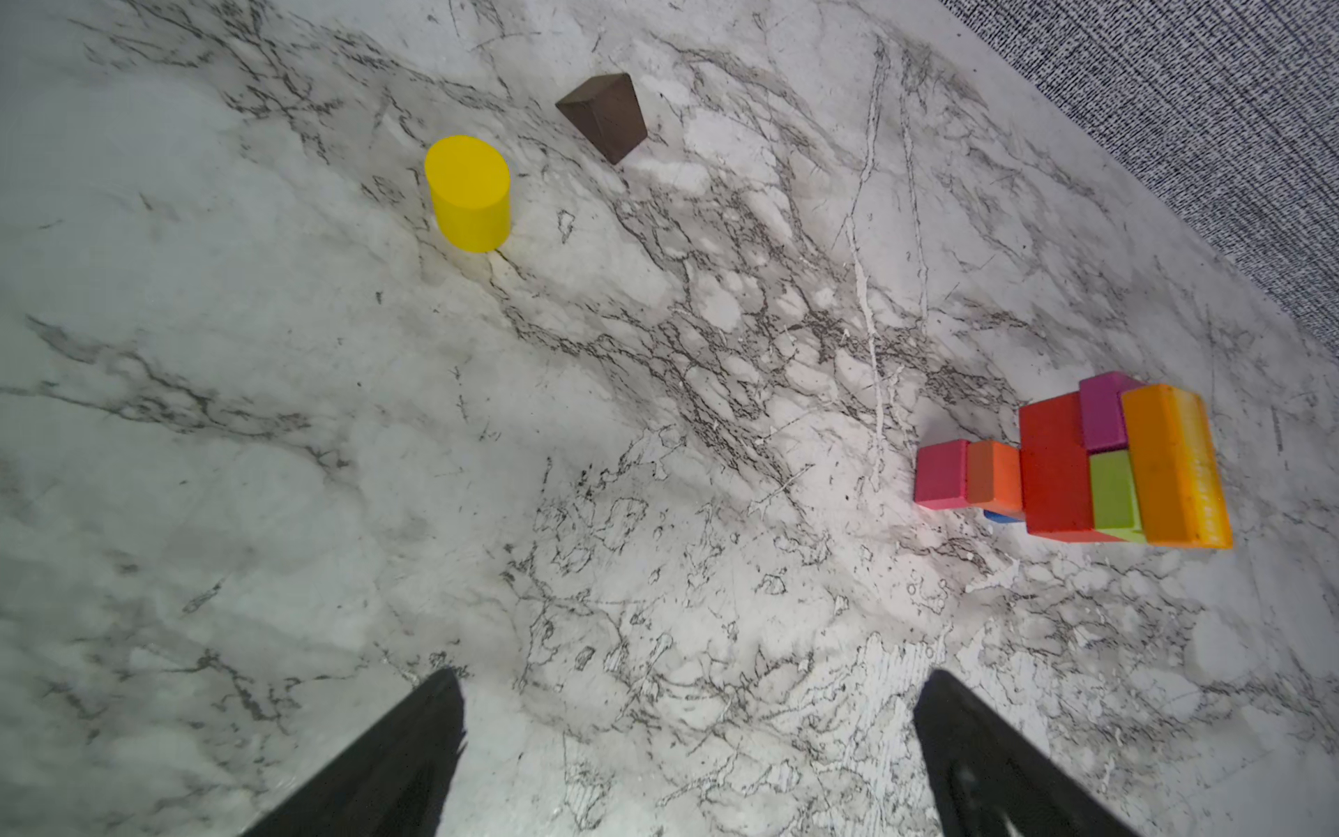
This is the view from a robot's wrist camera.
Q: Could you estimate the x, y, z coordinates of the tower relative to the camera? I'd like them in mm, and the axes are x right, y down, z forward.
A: (171, 14, 202)
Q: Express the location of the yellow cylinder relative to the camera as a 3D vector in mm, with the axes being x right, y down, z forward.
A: (-84, -84, 178)
